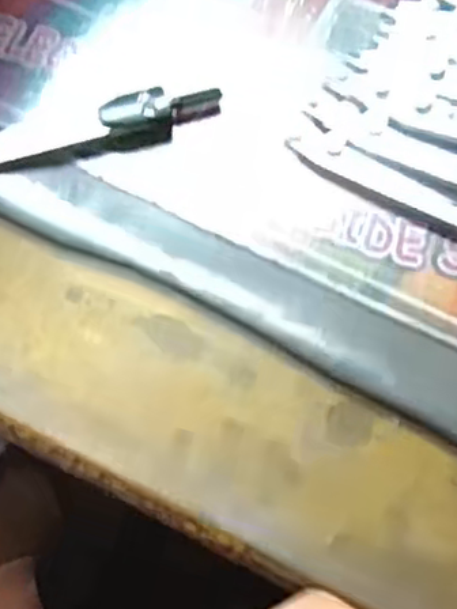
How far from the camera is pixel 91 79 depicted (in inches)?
11.85

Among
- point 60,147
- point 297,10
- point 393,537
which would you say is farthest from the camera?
point 297,10

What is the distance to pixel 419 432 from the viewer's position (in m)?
0.26

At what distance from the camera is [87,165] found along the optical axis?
292mm

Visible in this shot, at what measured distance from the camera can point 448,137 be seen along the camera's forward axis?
0.28 m

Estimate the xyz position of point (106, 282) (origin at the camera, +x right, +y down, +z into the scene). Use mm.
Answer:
(-37, -7, 274)

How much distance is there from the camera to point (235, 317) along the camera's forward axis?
272 millimetres

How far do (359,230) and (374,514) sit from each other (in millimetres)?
86

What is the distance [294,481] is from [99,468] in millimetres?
54

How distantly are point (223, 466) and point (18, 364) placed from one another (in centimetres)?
6.7

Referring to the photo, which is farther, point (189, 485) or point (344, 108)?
point (344, 108)

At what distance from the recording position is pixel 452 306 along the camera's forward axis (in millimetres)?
278

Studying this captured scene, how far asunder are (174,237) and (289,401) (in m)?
0.06

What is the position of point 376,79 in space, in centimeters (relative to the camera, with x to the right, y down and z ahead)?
(4.6, -7.2, 29.3)

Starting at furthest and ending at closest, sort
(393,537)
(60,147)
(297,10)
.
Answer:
(297,10) → (60,147) → (393,537)

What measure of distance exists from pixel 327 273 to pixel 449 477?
2.66 inches

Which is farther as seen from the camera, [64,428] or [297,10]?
[297,10]

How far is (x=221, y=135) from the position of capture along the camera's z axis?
0.30 metres

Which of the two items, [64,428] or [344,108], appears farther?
[344,108]

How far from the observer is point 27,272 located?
0.27 m

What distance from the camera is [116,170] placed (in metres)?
0.29

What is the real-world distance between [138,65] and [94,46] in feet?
0.06

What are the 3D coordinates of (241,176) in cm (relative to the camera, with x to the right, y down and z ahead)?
(0.4, -4.2, 29.4)
